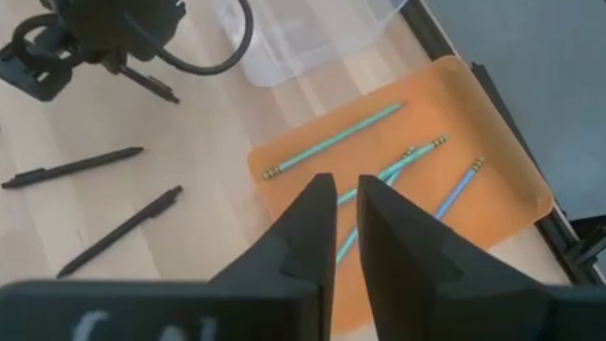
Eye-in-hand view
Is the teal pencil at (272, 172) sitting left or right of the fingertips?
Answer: left
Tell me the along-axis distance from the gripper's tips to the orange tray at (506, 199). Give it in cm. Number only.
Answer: 31.4
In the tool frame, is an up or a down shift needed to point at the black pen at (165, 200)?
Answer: down
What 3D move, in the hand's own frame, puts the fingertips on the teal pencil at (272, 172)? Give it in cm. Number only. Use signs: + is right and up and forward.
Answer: [-4.3, -15.0, 32.6]
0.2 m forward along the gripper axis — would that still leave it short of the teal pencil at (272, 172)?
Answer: yes
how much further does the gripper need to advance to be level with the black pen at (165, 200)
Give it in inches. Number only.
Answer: 11.9
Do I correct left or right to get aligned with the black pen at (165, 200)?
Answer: left
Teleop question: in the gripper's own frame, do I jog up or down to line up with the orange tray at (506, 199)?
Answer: down
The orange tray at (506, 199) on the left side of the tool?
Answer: no
